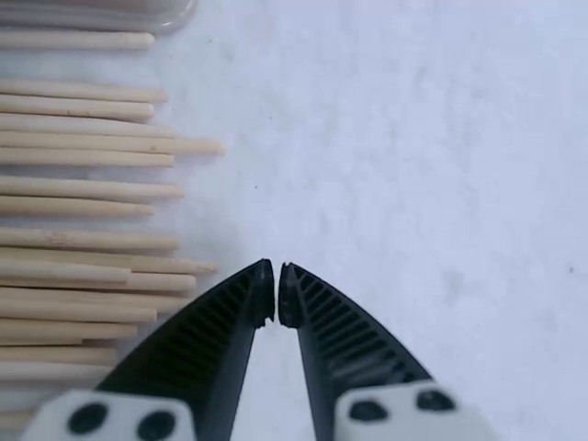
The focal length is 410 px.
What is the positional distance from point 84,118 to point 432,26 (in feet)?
0.493

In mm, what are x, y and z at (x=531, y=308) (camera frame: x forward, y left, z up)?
(178, -97, -37)

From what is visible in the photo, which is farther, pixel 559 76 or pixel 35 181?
pixel 559 76

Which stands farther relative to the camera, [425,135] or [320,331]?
[425,135]

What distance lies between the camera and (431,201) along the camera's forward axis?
17.4 cm

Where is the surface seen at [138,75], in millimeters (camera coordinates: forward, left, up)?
(152, 60, 53)

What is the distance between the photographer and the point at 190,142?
15.1 centimetres

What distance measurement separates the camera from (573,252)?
18.8 cm

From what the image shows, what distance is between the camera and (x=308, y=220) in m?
0.159

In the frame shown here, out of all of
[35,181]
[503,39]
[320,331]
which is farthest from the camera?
[503,39]

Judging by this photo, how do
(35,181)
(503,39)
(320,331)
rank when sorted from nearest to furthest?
(320,331) → (35,181) → (503,39)

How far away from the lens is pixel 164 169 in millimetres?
150

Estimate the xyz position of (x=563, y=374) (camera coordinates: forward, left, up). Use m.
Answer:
(0.177, -0.111, -0.065)

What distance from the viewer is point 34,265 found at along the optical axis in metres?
0.131

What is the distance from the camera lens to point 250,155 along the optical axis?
158 mm

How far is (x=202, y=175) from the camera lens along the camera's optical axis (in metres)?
0.152

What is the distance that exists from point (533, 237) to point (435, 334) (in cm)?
6.5

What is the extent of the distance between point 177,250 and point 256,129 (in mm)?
55

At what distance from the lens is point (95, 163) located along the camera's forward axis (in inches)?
5.59

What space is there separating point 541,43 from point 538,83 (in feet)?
0.071

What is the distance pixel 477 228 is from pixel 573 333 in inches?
2.48

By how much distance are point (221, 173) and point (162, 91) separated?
0.120ft
